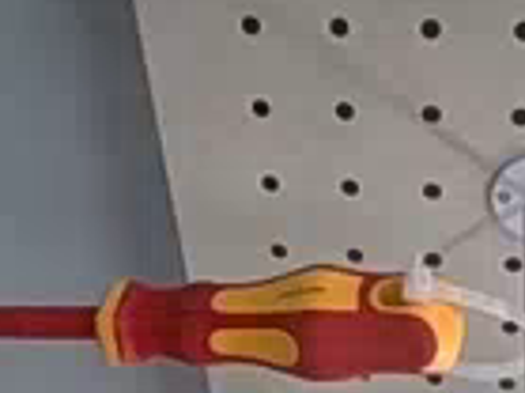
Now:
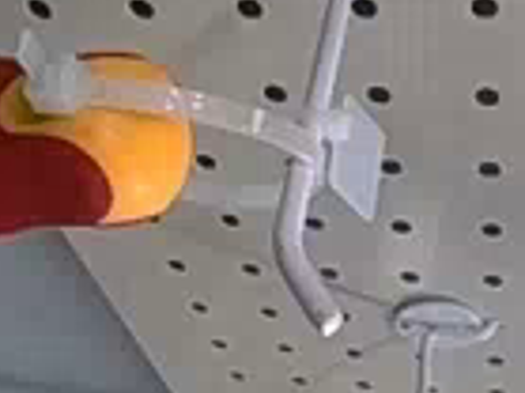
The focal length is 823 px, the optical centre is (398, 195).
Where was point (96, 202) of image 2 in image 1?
[425, 356]
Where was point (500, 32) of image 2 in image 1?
out of view
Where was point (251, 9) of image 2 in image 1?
[433, 260]
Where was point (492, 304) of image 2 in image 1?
out of view
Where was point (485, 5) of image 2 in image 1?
out of view
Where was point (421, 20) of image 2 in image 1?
out of view
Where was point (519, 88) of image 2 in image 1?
out of view
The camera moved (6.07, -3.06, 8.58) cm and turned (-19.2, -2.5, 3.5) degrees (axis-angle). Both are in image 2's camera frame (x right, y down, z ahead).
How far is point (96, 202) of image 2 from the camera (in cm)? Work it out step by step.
In image 1: (425, 356)
Lens distortion: small
Without the rotation = (425, 356) rotated by (19.2, 2.5, -3.5) degrees = (462, 75)
Parallax in x = 462 - 96 = 366 px
Pixels from centre = 462 - 398 = 64 px
Depth = (focal length * move right - pixels from centre * move ahead) / parallax = (823 * 6.07 - 64 * 8.58) / 366 = (4995.61 - 549.12) / 366 = 4446.49 / 366 = 12.1 cm
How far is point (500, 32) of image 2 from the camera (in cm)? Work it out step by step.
In image 1: out of view, so can't triangulate
Depth by eye ≈ 19.8 cm
